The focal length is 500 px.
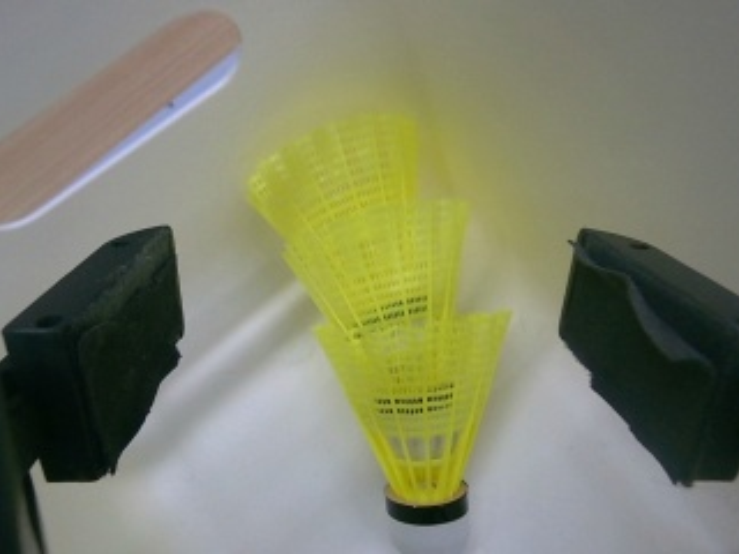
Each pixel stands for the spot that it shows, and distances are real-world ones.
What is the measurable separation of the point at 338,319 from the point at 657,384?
0.326 ft

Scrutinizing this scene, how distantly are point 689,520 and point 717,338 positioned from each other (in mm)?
138

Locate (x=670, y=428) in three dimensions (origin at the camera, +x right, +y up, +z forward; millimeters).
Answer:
(45, -23, 78)

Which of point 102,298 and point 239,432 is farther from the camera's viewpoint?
point 239,432

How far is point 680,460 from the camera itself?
76 mm

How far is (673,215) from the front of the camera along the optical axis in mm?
208

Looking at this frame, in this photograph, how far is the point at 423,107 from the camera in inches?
9.11

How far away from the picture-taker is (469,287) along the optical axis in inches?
7.94

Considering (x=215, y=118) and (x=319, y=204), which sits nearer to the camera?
(x=319, y=204)

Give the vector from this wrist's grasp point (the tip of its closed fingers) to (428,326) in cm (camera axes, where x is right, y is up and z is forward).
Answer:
(2.0, -2.0, 5.2)

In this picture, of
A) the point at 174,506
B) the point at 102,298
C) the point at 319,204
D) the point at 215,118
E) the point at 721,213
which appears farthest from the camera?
the point at 215,118

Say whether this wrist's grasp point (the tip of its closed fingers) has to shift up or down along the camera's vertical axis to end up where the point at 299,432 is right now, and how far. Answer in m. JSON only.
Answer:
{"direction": "down", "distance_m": 0.064}

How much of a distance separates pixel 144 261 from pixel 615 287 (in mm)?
82

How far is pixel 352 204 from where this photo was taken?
16.0cm

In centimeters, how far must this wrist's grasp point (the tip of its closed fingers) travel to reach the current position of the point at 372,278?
5.3

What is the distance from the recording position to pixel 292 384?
0.196 m

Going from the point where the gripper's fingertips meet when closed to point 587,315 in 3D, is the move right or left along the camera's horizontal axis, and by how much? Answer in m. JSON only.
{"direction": "right", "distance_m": 0.043}

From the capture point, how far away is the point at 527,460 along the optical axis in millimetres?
182

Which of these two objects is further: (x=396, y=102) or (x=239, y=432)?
(x=396, y=102)

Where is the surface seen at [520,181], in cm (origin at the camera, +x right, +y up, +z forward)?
(6.4, 4.1, 21.7)

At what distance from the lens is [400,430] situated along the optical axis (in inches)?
6.27

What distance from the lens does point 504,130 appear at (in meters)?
0.225

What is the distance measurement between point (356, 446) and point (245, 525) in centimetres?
4.9

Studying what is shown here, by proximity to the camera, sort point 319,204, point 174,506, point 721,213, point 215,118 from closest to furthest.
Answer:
1. point 319,204
2. point 174,506
3. point 721,213
4. point 215,118

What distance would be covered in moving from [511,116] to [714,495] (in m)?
0.163

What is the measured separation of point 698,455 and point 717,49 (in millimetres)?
226

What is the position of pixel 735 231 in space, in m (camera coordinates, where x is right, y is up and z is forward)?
(0.143, 0.018, 0.204)
